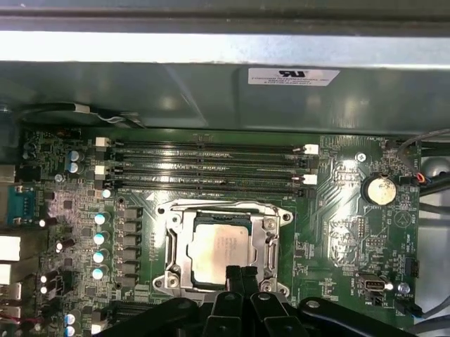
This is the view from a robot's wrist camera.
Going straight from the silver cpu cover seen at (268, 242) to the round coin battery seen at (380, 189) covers nine centimetres.
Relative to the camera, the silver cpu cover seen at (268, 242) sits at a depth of twenty centimetres.
